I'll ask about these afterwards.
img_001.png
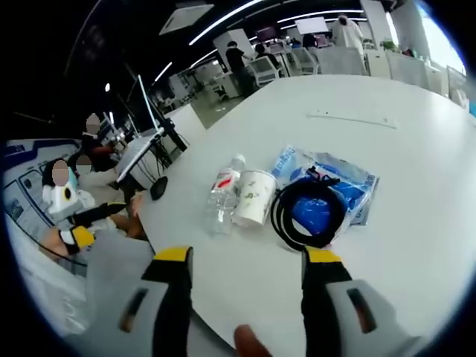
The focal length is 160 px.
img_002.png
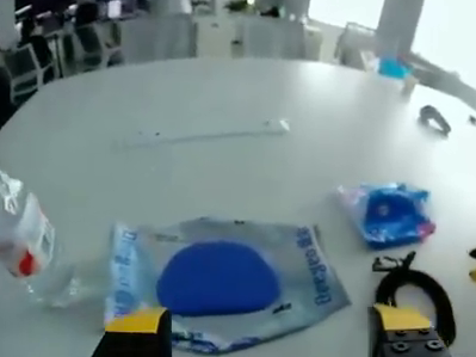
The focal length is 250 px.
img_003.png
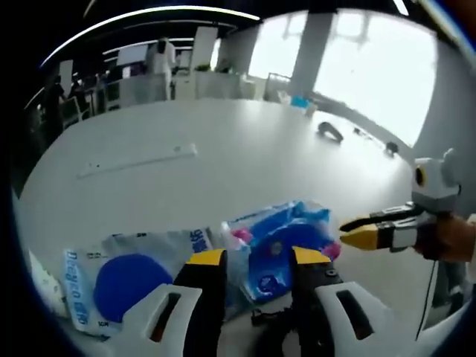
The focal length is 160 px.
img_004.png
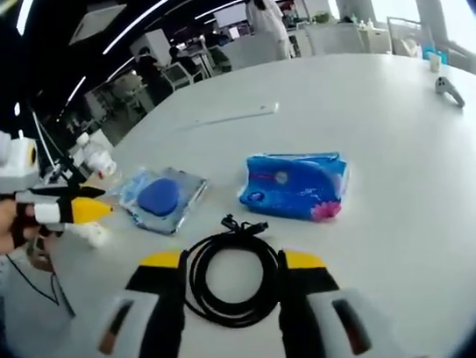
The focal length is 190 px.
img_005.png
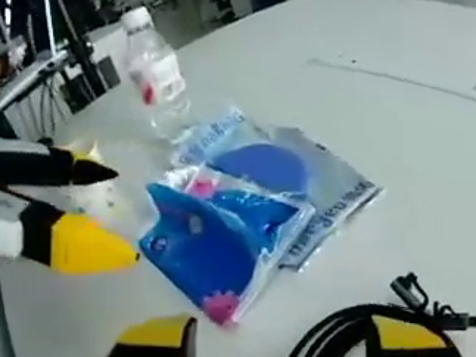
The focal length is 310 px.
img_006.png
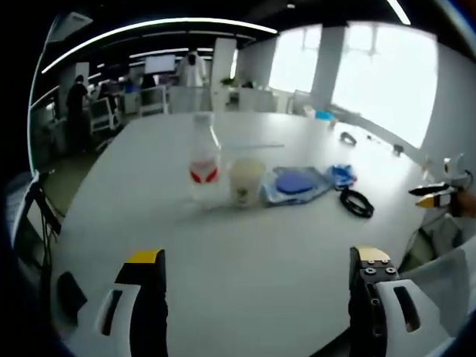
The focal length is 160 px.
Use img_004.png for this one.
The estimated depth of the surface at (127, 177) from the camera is 44 cm.
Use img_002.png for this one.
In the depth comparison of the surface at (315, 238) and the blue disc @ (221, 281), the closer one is the blue disc @ (221, 281).
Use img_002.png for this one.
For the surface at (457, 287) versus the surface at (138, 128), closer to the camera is the surface at (457, 287).
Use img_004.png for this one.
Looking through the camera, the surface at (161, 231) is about 26 cm away.
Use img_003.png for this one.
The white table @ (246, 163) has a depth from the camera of 32 cm.
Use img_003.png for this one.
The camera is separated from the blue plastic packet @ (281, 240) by 17 cm.
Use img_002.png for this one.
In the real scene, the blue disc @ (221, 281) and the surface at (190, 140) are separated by 26 cm, point to point.
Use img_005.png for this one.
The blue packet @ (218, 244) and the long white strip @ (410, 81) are 34 cm apart.
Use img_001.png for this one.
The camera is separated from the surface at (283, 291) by 17 cm.
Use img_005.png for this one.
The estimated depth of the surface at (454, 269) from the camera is 17 cm.
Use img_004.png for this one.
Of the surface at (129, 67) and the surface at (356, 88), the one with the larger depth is the surface at (129, 67).
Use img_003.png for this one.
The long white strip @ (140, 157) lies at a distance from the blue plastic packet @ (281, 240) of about 31 cm.
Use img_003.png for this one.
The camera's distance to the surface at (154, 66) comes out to 141 cm.
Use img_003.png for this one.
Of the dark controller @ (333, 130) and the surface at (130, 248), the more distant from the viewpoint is the dark controller @ (333, 130).
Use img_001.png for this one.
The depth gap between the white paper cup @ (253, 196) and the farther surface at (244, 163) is 13 cm.
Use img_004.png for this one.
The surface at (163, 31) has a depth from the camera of 408 cm.
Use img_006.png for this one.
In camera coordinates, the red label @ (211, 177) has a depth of 27 cm.
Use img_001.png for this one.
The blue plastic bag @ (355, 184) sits 19 cm from the camera.
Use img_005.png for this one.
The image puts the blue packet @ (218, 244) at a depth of 23 cm.
